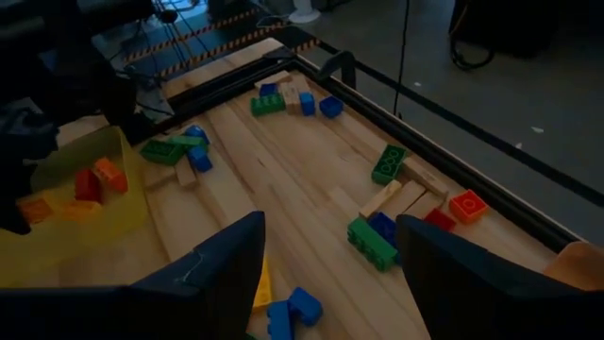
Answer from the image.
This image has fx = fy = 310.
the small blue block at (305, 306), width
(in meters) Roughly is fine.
0.02 m.
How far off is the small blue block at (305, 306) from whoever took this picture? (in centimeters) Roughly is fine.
32 cm.
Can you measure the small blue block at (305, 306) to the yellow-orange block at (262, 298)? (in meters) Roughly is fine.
0.05 m.
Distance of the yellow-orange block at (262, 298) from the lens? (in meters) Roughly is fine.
0.34 m.
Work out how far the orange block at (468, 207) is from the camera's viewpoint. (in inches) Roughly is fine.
15 in.
